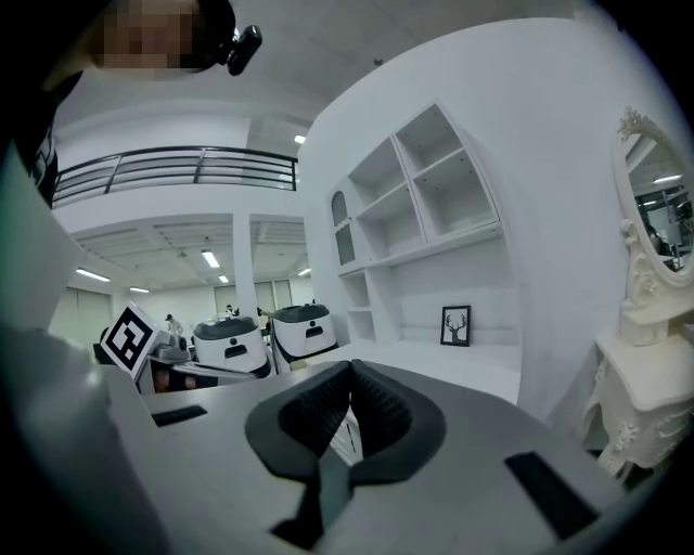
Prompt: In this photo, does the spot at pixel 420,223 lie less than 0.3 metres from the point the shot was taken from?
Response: Nope

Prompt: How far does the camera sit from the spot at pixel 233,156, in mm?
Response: 1966

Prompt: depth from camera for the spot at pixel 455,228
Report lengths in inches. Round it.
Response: 30

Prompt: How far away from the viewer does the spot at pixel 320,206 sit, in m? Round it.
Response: 1.96

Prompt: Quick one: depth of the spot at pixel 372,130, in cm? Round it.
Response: 115

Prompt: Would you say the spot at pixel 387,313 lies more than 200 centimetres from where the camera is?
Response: Nope

